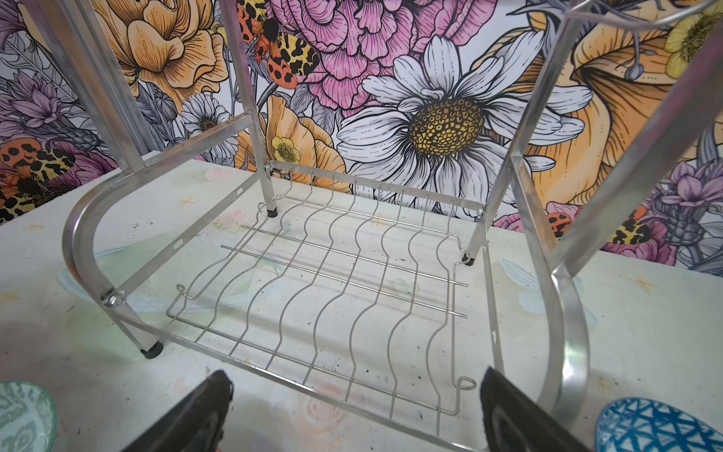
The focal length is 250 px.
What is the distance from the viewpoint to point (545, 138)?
348 millimetres

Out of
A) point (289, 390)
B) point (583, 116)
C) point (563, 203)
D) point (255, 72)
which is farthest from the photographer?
point (255, 72)

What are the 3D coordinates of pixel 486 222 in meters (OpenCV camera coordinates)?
(0.164, -0.019, 0.312)

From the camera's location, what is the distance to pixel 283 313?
292mm

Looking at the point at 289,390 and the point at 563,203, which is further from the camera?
the point at 563,203

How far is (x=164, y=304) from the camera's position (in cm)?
29.4

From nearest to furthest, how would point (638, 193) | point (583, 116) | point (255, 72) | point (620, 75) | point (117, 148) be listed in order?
point (638, 193), point (117, 148), point (620, 75), point (583, 116), point (255, 72)

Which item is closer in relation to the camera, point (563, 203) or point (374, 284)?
point (374, 284)

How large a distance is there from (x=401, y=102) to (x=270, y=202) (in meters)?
0.244

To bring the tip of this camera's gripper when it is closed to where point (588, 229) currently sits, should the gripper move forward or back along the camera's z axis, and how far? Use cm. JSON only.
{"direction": "forward", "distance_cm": 3.0}

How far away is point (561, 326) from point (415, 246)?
0.256m

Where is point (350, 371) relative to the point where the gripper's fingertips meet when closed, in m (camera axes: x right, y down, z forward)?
(-0.003, 0.072, 0.157)

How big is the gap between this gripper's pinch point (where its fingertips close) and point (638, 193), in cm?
14.2

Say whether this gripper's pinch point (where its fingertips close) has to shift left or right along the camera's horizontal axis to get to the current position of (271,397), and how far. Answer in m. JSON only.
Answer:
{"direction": "left", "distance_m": 0.075}

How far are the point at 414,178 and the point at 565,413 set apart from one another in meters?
0.369

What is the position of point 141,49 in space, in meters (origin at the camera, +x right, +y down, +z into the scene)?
(-0.383, -0.321, 0.457)

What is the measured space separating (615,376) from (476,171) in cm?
28.3

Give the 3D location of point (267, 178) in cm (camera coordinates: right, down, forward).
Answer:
(-12.8, -8.4, 37.5)

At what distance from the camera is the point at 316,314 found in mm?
293

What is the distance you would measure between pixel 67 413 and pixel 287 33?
1.553ft

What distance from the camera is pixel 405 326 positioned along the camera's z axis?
0.943 feet

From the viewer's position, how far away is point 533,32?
292 millimetres

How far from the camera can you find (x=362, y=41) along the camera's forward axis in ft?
1.142

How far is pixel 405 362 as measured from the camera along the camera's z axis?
25.9cm

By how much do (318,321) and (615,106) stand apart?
0.431m

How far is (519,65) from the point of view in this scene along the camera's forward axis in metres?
0.312

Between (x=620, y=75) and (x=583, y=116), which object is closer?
(x=620, y=75)
